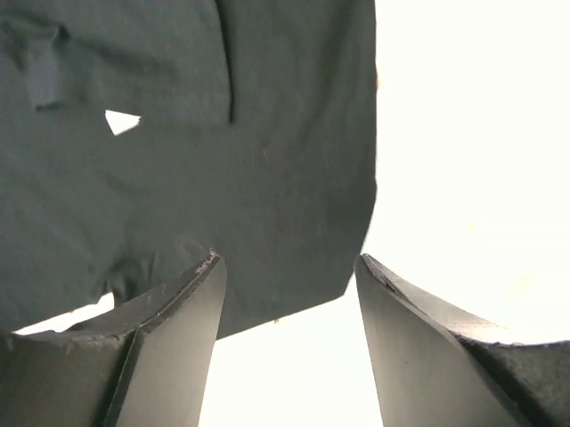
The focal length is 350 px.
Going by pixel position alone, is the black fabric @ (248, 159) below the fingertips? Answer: no
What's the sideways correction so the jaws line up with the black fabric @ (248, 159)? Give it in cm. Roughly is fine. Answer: left: 3 centimetres
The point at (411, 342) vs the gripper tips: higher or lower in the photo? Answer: lower
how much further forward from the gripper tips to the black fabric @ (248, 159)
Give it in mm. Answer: ~94 millimetres
